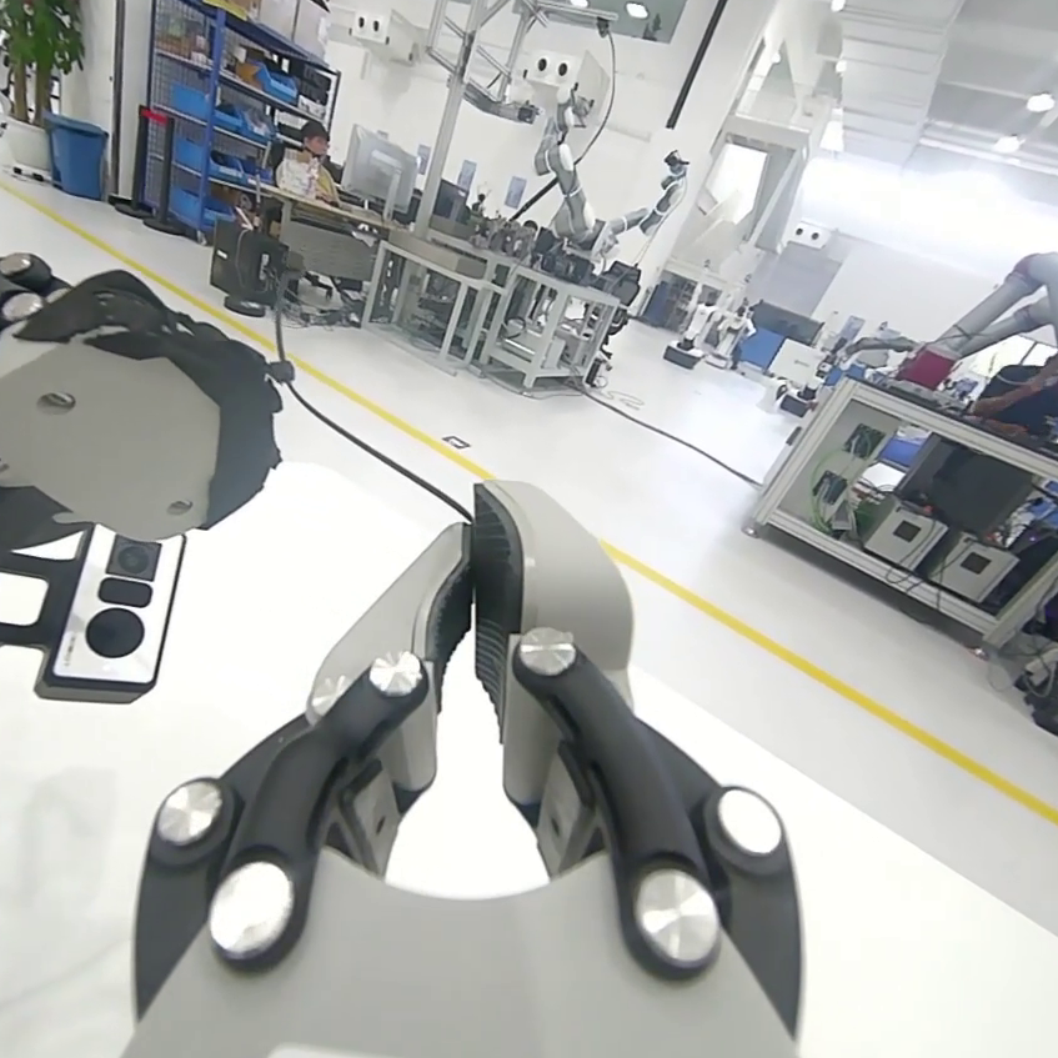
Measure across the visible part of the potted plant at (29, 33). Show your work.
Physical size ≈ 54.3 cm
Edges: (0, 37), (81, 28)
Size in pixels = √((81 − 0)² + (37 − 28)²) = 81 px
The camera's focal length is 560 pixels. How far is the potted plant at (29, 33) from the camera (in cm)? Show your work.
Distance from the camera = focal length × physical size ÷ size in pixels = 560 × 54.3 ÷ 81 = 375.4 cm
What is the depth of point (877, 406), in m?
2.721
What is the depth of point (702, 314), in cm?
608.4
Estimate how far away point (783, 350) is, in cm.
584.6
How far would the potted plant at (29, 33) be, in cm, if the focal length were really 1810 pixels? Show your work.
Distance from the camera = focal length × physical size ÷ size in pixels = 1810 × 54.3 ÷ 81 = 1213.4 cm
